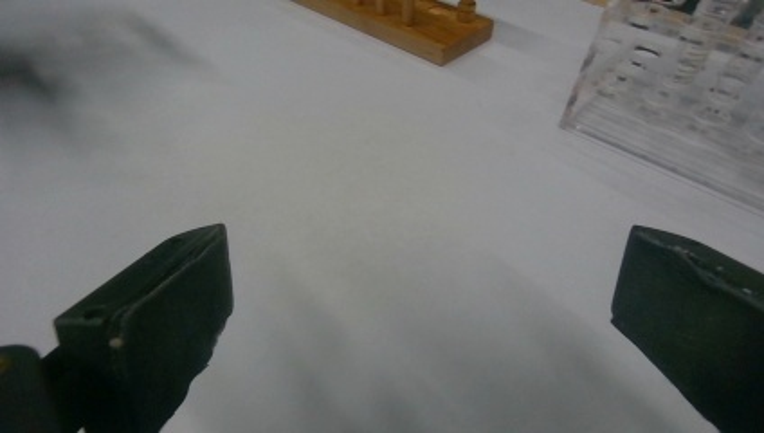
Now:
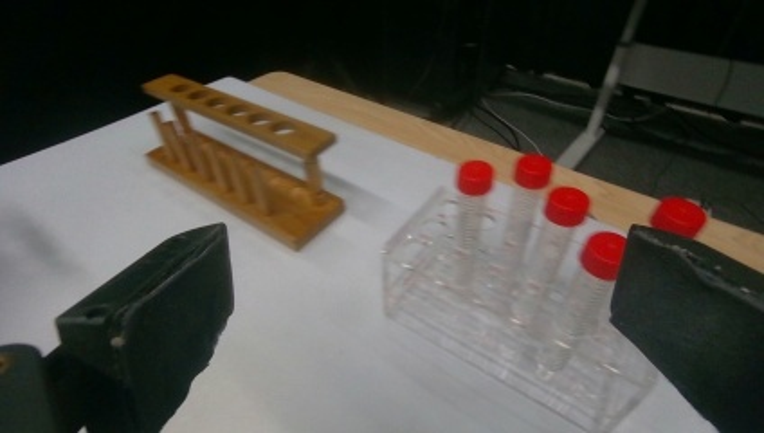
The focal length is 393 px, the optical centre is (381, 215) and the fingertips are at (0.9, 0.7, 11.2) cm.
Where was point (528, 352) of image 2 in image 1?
[748, 173]
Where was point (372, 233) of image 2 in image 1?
[531, 59]
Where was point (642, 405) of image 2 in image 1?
out of view
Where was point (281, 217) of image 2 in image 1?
[425, 28]
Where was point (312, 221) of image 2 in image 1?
[461, 34]
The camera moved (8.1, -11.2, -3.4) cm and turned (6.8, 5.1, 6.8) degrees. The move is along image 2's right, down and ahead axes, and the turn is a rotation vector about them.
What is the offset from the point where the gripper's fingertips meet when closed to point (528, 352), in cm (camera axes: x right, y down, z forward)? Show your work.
In image 1: (748, 173)
Lens distortion: small
Corrected for the turn = (748, 173) rotated by (-6.8, -5.1, -6.8) degrees = (680, 184)
Shift in y = 184 - 352 = -168 px
Pixels from centre = 184 - 215 = -31 px
Depth = (focal length * move down - pixels from centre * move ahead) / shift = (393 * (-11.2) - (-31) * (-3.4)) / (-168) = (-4401.6 - 105.4) / (-168) = -4507 / (-168) = 26.8 cm
Right of the camera = (x - centre x) * depth / focal length = (528 - 381) * 26.8 / 393 = 10.0 cm
Down from the camera = (y - centre y) * depth / focal length = (352 - 215) * 26.8 / 393 = 9.3 cm
Offset = (right, down, depth) - fingertips = (10.0, 9.3, 26.8) - (0.9, 0.7, 11.2) = (9.1, 8.6, 15.6) cm
Between the fingers? no
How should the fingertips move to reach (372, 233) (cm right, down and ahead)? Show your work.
In image 1: (531, 59)
Lens distortion: small
Corrected for the turn = (531, 59) rotated by (-6.8, -5.1, -6.8) degrees = (472, 101)
Shift in y = 101 - 233 = -132 px
Pixels from centre = 101 - 215 = -114 px
Depth = (focal length * move down - pixels from centre * move ahead) / shift = (393 * (-11.2) - (-114) * (-3.4)) / (-132) = (-4401.6 - 387.6) / (-132) = -4789.2 / (-132) = 36.3 cm
Right of the camera = (x - centre x) * depth / focal length = (372 - 381) * 36.3 / 393 = -0.8 cm
Down from the camera = (y - centre y) * depth / focal length = (233 - 215) * 36.3 / 393 = 1.7 cm
Offset = (right, down, depth) - fingertips = (-0.8, 1.7, 36.3) - (0.9, 0.7, 11.2) = (-1.7, 1.0, 25.1) cm
Between the fingers? no
